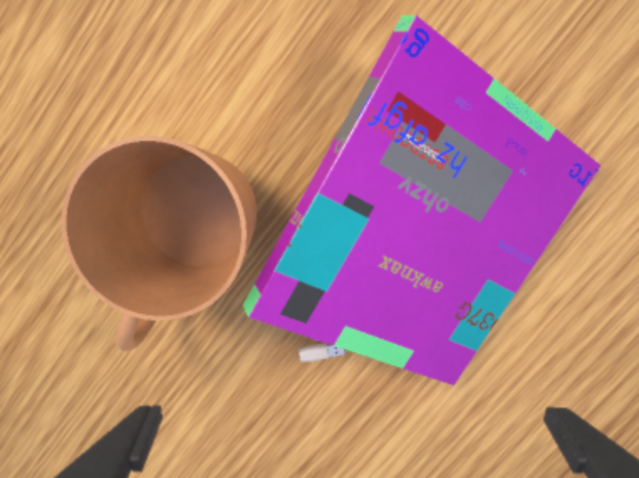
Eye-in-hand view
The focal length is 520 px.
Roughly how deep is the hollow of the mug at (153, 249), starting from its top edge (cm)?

9

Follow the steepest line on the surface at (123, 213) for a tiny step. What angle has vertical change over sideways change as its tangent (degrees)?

84

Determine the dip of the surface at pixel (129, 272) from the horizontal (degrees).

85

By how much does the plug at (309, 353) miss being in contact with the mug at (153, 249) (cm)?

8

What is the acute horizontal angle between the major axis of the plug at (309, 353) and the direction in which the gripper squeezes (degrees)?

13

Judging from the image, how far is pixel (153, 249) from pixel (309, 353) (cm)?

13

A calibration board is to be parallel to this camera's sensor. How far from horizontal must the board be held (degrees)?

10

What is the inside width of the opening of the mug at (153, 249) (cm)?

9

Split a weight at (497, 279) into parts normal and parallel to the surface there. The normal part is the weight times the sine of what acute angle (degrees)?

64

